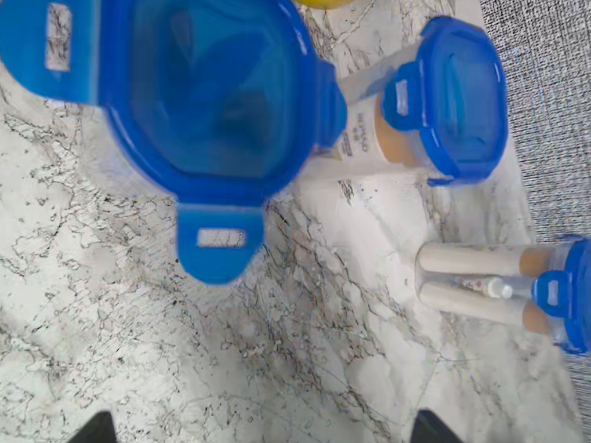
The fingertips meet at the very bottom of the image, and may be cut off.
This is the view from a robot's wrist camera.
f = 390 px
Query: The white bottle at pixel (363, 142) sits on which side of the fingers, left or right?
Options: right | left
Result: right
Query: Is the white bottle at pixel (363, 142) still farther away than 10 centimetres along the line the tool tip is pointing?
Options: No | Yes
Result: Yes
